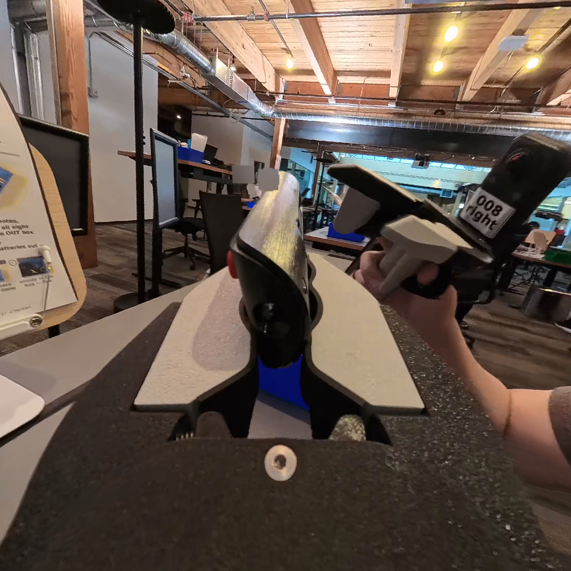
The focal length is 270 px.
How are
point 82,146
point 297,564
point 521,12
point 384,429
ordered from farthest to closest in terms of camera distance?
point 521,12 > point 82,146 > point 384,429 > point 297,564

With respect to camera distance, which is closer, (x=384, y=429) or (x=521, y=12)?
(x=384, y=429)

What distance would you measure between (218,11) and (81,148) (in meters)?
4.31

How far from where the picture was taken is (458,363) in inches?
12.19

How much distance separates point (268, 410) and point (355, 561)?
415 millimetres

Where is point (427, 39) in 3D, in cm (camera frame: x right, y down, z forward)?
(199.1, -347.7, 367.7)

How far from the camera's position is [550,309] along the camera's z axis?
341.7 cm

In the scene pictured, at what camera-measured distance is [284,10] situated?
139.21 inches

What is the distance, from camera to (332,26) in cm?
374.6

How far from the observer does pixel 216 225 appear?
1425 millimetres

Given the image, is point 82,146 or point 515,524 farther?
point 82,146

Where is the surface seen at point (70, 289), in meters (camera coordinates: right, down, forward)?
(-0.281, 0.005, 0.347)

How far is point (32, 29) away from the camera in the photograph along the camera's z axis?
9.835 ft

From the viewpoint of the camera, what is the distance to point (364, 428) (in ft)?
0.21

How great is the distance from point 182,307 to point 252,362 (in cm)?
3.4

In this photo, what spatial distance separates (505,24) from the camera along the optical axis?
2969 mm

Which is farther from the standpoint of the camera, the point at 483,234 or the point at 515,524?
the point at 483,234

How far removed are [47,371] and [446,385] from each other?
0.55 meters

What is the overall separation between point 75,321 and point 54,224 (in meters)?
1.88

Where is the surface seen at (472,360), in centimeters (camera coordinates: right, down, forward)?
(22.1, 8.8, 32.5)

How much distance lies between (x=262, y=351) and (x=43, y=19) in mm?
4822

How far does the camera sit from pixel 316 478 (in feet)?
0.16

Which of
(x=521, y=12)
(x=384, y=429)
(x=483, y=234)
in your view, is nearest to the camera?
(x=384, y=429)
